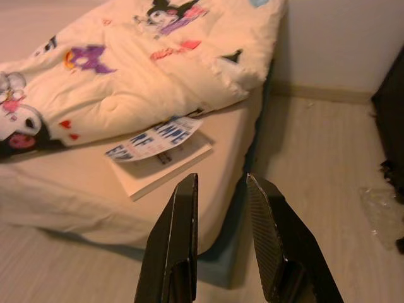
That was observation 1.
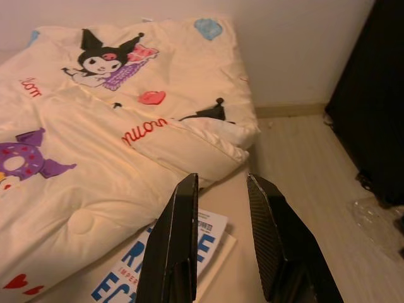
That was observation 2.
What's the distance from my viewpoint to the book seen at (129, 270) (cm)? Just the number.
39.0
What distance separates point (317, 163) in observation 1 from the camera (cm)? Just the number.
98.3
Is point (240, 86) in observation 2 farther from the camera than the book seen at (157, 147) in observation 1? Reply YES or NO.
YES
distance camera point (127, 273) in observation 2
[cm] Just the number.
38.7
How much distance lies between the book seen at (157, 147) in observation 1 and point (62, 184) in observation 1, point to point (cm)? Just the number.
21.7
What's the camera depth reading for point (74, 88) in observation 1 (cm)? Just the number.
55.7
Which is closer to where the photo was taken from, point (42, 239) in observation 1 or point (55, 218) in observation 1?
point (55, 218) in observation 1
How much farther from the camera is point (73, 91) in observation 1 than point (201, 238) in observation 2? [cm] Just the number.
16.9
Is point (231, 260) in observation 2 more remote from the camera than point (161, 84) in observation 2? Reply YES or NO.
NO
